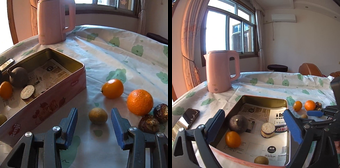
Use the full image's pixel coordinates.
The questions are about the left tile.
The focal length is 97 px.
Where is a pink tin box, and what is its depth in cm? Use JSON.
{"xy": [55, 105], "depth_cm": 14.1}
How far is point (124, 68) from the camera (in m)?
0.234
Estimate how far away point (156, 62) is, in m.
0.271
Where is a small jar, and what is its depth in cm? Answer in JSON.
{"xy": [27, 93], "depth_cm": 13.3}
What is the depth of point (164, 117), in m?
0.123
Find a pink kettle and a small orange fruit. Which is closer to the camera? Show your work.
Pink kettle: pixel (54, 21), depth: about 30.9 cm
Small orange fruit: pixel (112, 88), depth: about 15.9 cm
Comparison: 15.9 < 30.9
Closer: small orange fruit
